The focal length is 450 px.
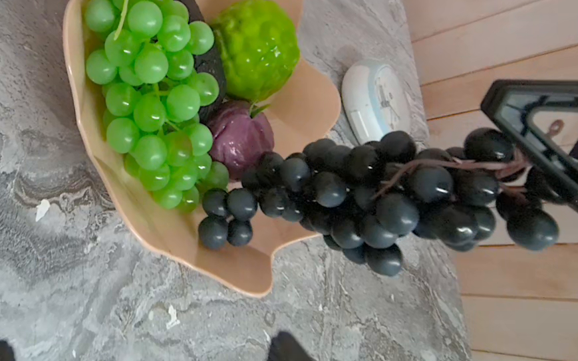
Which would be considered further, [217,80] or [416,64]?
[416,64]

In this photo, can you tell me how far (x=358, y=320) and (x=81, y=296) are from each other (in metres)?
0.310

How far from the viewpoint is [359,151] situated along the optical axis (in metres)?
0.270

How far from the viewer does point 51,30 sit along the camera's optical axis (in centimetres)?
24.8

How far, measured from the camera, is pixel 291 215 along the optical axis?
284 mm

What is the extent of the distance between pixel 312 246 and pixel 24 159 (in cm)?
28.8

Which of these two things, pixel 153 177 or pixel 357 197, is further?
pixel 357 197

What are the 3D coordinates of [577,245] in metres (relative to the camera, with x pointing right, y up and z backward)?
(0.342, -0.065, -0.736)

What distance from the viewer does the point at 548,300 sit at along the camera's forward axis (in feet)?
2.487

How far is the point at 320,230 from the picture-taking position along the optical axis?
0.924ft

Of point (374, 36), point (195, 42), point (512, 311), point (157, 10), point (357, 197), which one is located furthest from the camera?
point (512, 311)

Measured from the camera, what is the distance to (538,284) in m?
0.761

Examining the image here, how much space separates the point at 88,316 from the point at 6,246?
6.4cm

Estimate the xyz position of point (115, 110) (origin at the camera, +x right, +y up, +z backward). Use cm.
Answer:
(-9.2, 3.4, -22.7)

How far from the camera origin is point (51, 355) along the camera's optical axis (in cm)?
23.5

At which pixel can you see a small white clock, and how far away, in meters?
[368, 99], 0.523 meters

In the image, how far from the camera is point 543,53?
735mm

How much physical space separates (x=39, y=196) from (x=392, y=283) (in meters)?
0.423
